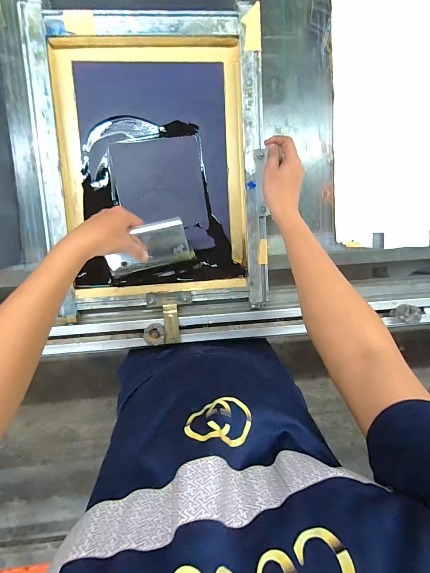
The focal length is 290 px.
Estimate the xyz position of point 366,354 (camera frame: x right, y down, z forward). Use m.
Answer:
(0.167, 0.075, 0.318)

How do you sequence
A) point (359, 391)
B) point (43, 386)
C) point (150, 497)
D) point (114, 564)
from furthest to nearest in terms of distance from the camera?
point (43, 386), point (359, 391), point (150, 497), point (114, 564)

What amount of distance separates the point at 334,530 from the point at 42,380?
4.899ft

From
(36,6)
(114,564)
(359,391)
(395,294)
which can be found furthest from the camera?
(395,294)

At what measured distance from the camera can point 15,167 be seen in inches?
20.53

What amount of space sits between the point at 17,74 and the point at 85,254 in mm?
390

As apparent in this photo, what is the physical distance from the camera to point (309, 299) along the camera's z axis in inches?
15.56

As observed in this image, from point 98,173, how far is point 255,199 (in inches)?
11.51

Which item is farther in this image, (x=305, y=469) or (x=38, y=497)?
(x=38, y=497)

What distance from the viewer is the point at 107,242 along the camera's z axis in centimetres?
42.0

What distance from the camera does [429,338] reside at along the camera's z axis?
160.9cm

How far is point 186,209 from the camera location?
54.8 centimetres

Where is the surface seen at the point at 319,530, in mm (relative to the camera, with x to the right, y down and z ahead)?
(65, 153, 183)

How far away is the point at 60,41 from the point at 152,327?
50.8 cm

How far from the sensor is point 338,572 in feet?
0.54

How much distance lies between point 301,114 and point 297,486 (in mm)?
592

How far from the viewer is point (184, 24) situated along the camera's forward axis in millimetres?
486

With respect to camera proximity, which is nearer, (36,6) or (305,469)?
(305,469)

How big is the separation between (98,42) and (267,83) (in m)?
0.30

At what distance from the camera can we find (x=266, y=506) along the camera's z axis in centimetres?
20.7

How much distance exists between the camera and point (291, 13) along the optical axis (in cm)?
52.4

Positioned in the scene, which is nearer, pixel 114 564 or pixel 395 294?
pixel 114 564

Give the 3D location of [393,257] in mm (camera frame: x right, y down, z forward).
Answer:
(386, -63, 624)
